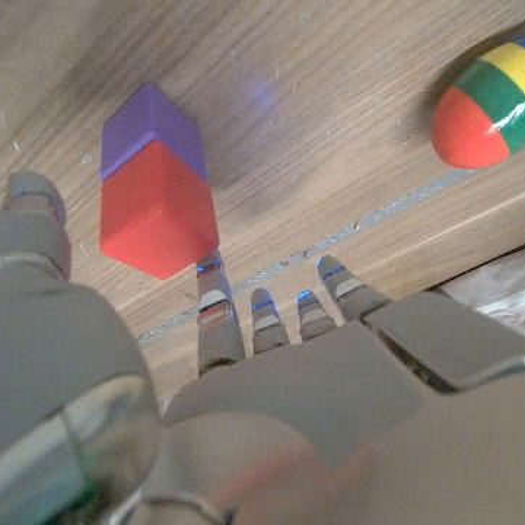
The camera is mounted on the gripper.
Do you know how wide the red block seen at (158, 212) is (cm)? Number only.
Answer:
5.6
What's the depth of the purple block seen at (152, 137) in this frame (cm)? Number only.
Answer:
15.4
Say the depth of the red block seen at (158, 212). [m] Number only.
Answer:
0.136
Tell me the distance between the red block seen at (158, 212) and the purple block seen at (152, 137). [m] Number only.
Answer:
0.040
